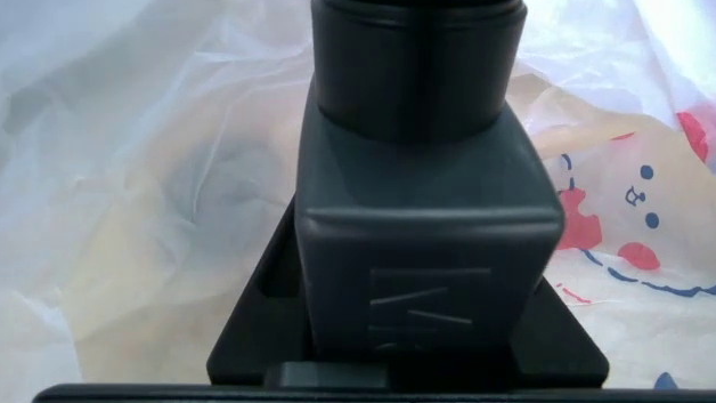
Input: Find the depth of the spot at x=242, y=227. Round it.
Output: The camera is 15 centimeters from the spot at x=242, y=227.
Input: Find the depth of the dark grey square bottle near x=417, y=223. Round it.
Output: The camera is 5 centimeters from the dark grey square bottle near x=417, y=223.
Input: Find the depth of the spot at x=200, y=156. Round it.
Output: The camera is 13 centimeters from the spot at x=200, y=156.
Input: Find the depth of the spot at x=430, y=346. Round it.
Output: The camera is 7 centimeters from the spot at x=430, y=346.
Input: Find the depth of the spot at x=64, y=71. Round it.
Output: The camera is 8 centimeters from the spot at x=64, y=71.
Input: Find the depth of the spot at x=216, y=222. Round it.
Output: The camera is 14 centimeters from the spot at x=216, y=222.
